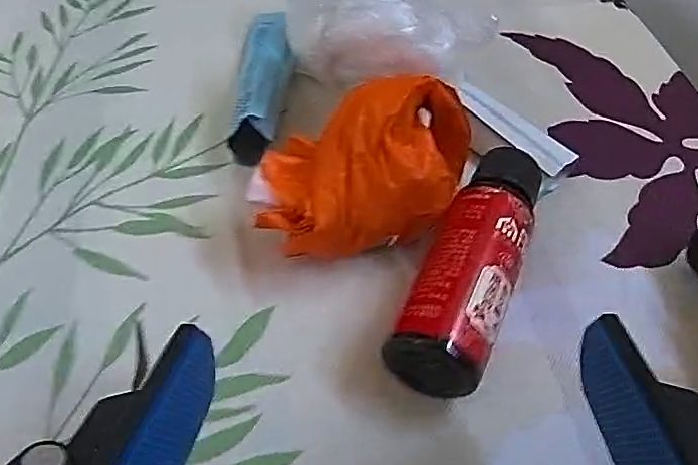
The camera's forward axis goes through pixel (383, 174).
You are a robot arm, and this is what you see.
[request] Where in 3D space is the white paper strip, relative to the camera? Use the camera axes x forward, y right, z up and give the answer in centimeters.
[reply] 19.1, 3.9, 1.6
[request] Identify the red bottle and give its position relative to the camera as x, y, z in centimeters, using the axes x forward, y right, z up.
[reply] 13.8, 1.7, -2.3
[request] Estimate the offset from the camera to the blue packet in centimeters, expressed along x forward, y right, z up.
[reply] 19.6, -4.3, 3.1
